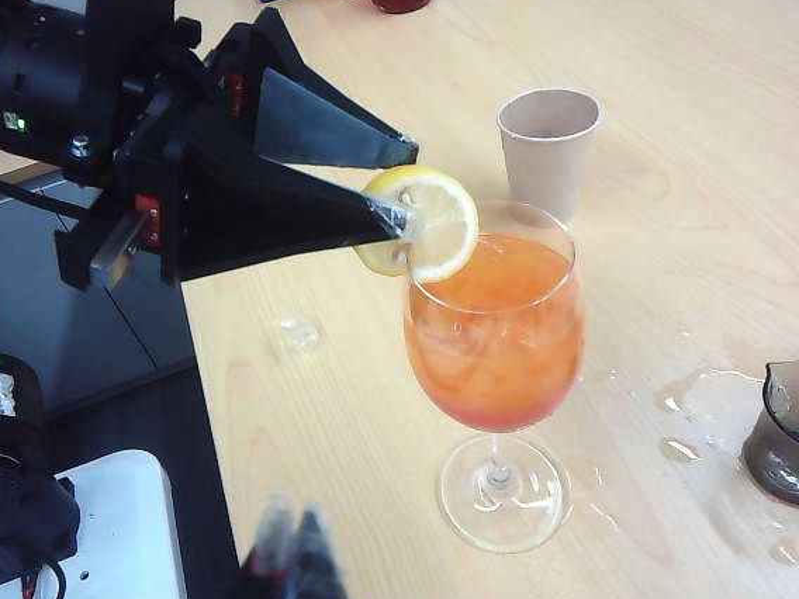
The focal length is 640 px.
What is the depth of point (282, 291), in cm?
53.9
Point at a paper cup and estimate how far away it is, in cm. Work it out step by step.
Pixel: (547, 125)
Edge pixels: (503, 137), (586, 159)
Size in the image = sqrt((586 - 503)^2 + (159 - 137)^2) = 86 px
True size: about 6.6 cm
Depth = focal length * true size / size in the image = 640 * 6.6 / 86 = 49.1 cm
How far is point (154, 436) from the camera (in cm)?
132.4
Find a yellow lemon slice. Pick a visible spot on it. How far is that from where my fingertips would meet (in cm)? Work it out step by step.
Where the fingertips would meet: pixel (297, 523), depth: about 9.6 cm
Yellow lemon slice: pixel (440, 234), depth: about 24.3 cm
Forward = object depth - fingertip depth = 24.3 - 9.6 = 14.7 cm
Right of the fingertips: about 4.1 cm
Down from the fingertips: about -5.3 cm
Total distance = sqrt(forward^2 + right^2 + down^2) = sqrt(14.7^2 + 4.1^2 + (-5.3)^2) = 16.2 cm
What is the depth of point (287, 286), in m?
0.54
